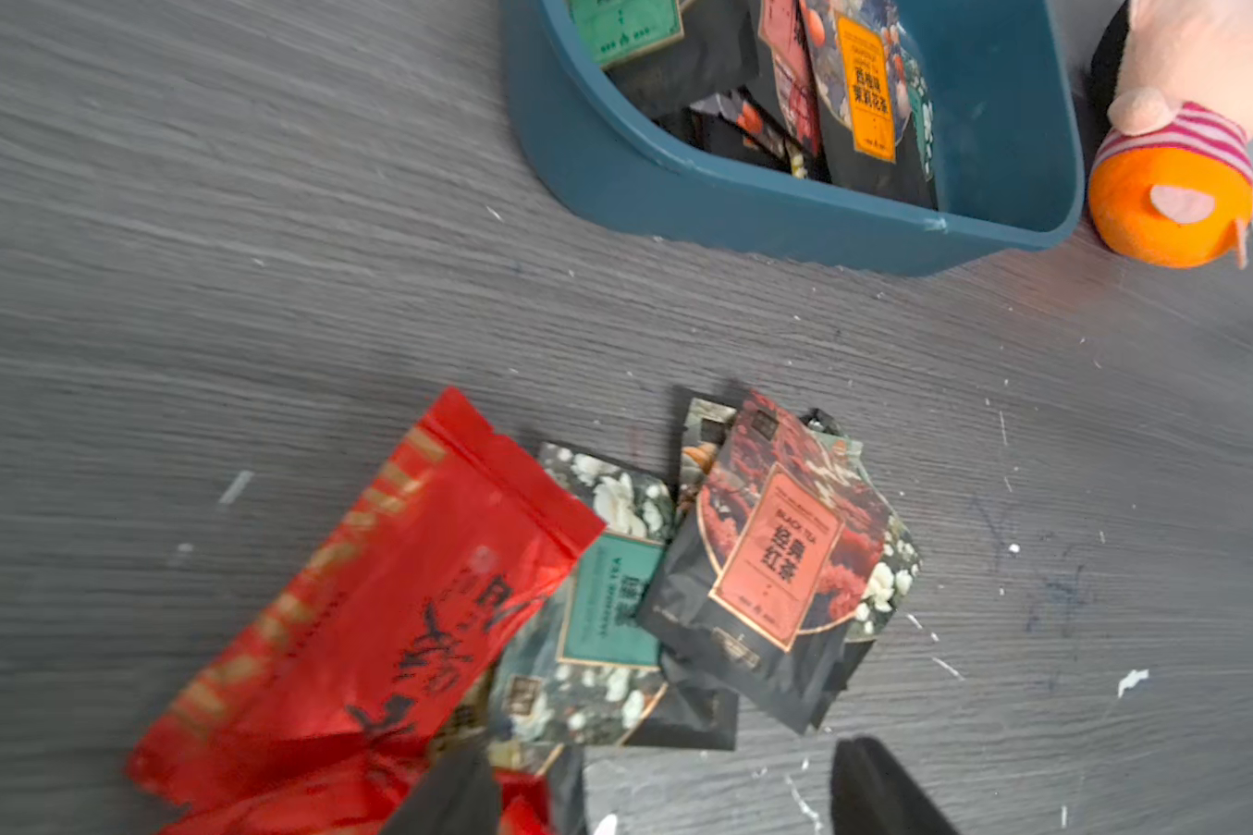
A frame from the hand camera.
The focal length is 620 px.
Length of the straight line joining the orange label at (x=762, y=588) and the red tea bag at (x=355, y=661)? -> Approx. 4.9 in.
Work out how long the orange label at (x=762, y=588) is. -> Approx. 1.9 in.
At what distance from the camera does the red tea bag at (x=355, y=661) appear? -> Approx. 5.8 in.
